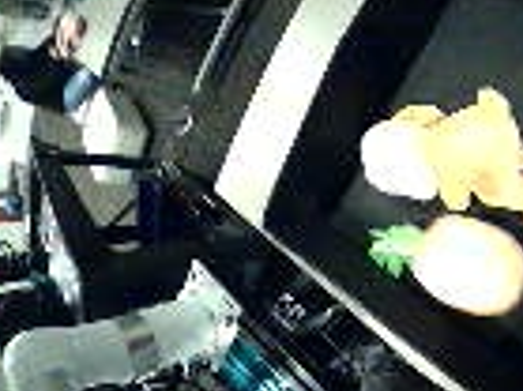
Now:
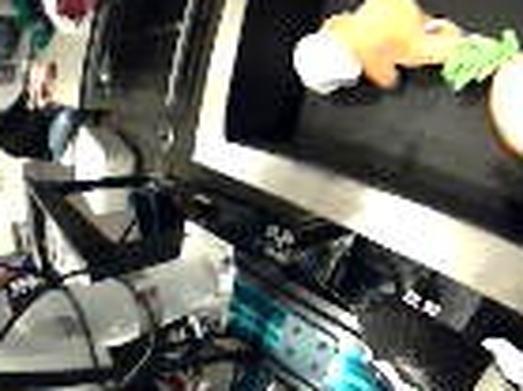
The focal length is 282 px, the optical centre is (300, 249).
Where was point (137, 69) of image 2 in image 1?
[168, 39]
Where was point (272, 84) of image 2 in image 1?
[328, 153]
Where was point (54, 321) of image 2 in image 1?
[47, 373]
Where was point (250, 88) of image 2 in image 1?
[307, 170]
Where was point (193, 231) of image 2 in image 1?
[201, 273]
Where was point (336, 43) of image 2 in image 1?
[417, 150]
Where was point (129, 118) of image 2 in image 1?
[150, 91]
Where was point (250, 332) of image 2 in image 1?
[239, 386]
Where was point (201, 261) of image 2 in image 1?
[202, 306]
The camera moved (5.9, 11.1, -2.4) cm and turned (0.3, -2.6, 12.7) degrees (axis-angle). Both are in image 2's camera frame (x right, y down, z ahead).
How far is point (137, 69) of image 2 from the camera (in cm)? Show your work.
Same point in image 1: (168, 39)
Lens distortion: too large to triangulate
Depth by eye ≈ 167.8 cm
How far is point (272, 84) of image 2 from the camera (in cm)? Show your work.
Same point in image 1: (328, 153)
Lens distortion: too large to triangulate
Depth by eye ≈ 33.5 cm
